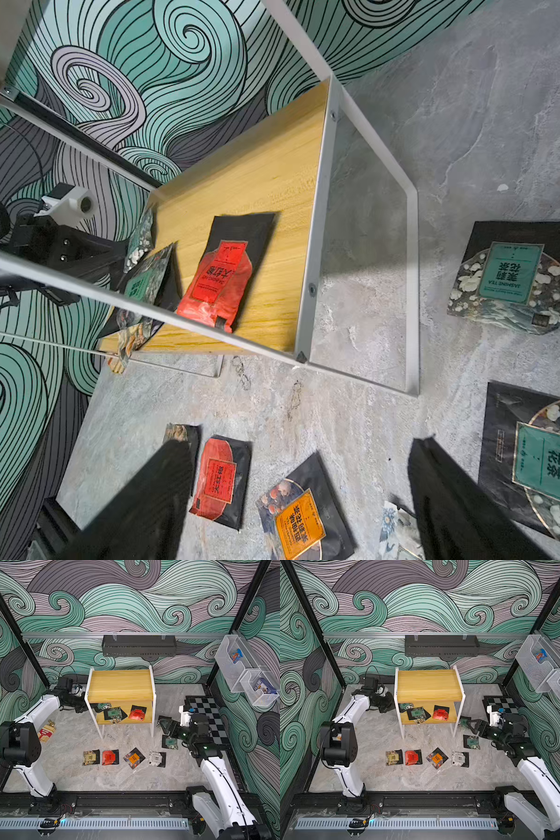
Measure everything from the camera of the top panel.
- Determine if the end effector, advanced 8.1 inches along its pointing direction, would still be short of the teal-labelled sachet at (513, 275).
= no
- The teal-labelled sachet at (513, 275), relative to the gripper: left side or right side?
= right
